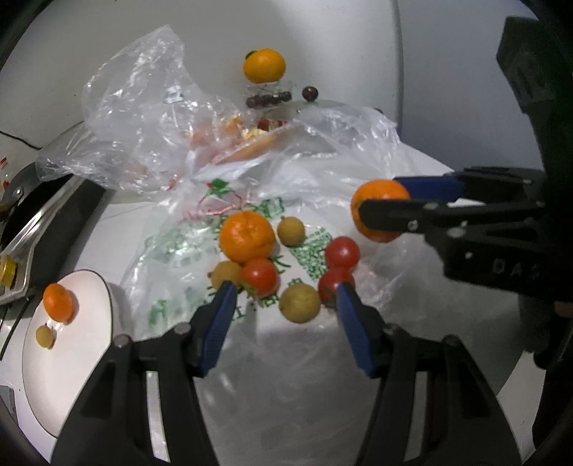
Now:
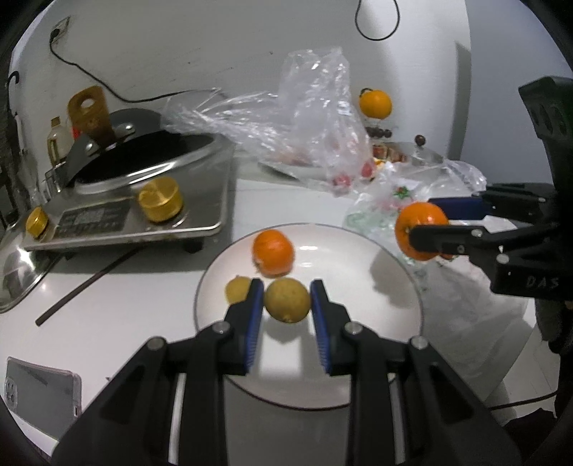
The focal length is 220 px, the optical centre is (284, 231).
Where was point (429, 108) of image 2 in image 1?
[361, 55]
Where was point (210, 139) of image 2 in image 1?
[64, 182]
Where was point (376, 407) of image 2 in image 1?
on the gripper
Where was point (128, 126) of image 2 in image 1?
[18, 191]
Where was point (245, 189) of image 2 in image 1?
[104, 217]
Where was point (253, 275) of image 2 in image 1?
[56, 320]
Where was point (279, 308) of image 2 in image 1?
moved
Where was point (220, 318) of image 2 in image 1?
[36, 354]
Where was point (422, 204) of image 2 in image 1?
moved
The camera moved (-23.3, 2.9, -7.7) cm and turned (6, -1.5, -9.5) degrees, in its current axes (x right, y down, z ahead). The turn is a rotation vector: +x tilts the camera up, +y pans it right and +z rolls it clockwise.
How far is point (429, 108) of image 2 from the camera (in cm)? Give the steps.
Same point in image 1: (361, 55)
Lens distortion: too large to triangulate
Estimated depth ≈ 63.6 cm
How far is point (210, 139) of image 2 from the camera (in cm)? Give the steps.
Same point in image 1: (64, 182)
Lens distortion: too large to triangulate
Estimated depth ≈ 31.8 cm
